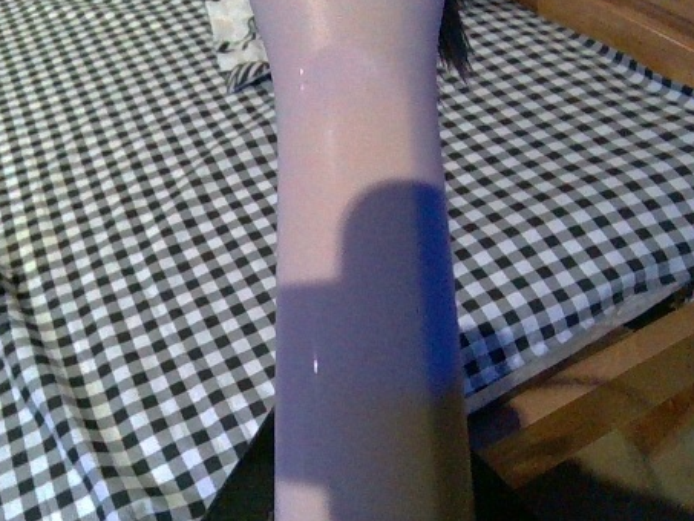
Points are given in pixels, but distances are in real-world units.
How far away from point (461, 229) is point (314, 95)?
1.356ft

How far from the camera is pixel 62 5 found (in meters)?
0.82

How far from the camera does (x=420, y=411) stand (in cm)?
7.0

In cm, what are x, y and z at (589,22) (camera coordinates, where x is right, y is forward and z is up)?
(24.9, 65.9, 24.6)

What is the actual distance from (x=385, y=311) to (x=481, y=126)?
526mm

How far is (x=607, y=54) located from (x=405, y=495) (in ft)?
2.17

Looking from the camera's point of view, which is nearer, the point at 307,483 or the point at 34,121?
the point at 307,483

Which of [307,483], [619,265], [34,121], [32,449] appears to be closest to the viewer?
[307,483]

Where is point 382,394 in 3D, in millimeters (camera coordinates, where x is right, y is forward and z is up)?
(4, 69, -15)

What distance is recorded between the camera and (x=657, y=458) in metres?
0.90

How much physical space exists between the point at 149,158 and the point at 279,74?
20.60 inches

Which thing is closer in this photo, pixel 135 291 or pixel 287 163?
pixel 287 163

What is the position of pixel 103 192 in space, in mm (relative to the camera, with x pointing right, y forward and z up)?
(-224, 546, 63)

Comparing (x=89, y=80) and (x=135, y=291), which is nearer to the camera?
(x=135, y=291)

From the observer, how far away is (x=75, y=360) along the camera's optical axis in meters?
0.42

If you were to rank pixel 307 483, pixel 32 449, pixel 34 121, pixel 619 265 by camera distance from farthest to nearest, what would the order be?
pixel 34 121
pixel 619 265
pixel 32 449
pixel 307 483

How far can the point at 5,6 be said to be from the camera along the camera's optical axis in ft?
2.73

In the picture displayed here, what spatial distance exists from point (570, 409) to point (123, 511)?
0.35m

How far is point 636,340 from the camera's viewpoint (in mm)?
521

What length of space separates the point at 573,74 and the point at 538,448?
1.167 ft

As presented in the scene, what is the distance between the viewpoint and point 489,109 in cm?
58.6

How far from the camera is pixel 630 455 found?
0.91 metres

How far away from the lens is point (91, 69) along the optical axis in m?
0.69
